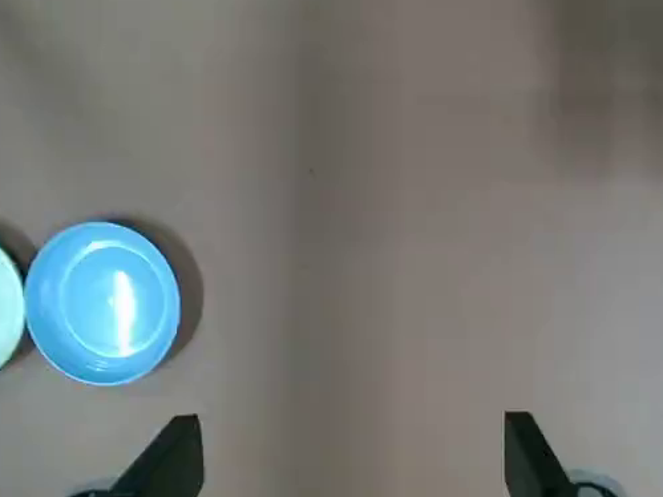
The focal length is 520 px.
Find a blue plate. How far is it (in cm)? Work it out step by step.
Location: (101, 293)
Endpoints: (102, 222), (102, 384)
Size in pixels = 384 - 222 = 162 px
Physical size ≈ 20.2 cm
Distance from the camera = focal length × physical size / size in pixels = 520 × 20.2 / 162 = 64.8 cm
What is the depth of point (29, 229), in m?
0.652
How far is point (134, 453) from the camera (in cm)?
65.1
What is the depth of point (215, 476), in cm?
64.2
